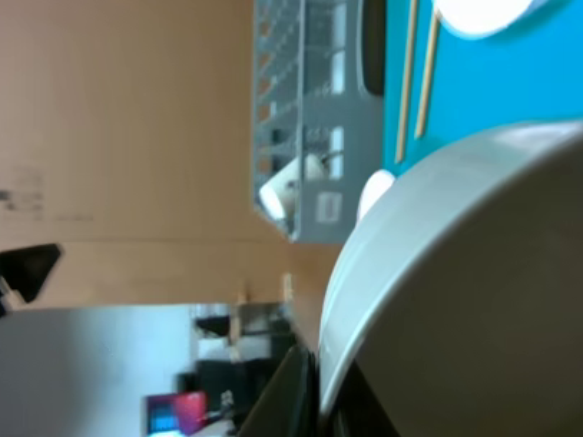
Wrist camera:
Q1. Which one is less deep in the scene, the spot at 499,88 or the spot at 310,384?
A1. spot at 310,384

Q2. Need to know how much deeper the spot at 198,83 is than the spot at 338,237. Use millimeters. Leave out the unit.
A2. 480

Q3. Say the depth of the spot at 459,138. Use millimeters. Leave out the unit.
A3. 375

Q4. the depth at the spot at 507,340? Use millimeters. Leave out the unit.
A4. 130

